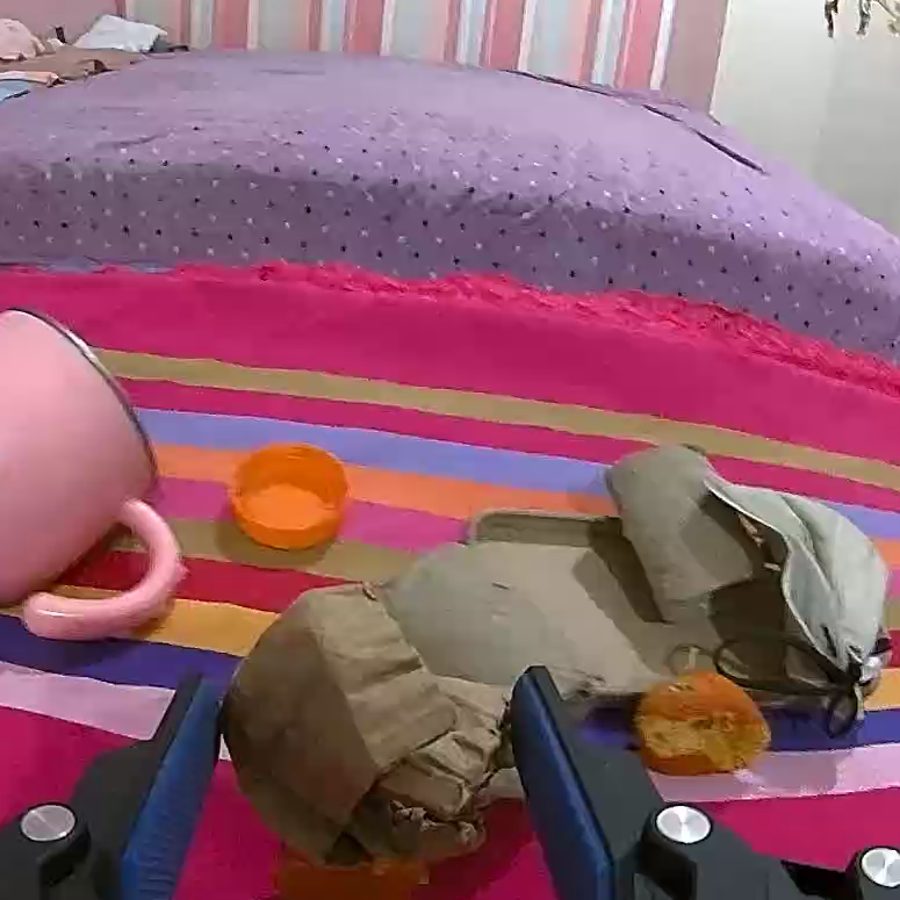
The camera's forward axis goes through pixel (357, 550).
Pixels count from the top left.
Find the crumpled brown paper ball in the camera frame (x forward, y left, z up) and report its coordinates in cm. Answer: 9.8, 0.0, -3.1
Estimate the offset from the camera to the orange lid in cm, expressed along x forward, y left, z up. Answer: 24.8, 2.5, 0.6
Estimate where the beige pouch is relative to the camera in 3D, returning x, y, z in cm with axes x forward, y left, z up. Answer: 19.6, -12.6, -1.6
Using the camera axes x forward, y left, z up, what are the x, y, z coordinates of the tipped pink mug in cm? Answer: 17.9, 9.4, 0.8
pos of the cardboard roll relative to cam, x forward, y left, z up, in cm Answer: 21.4, -10.0, -0.6
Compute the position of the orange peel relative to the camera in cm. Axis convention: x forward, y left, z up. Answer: 13.8, 0.3, -8.0
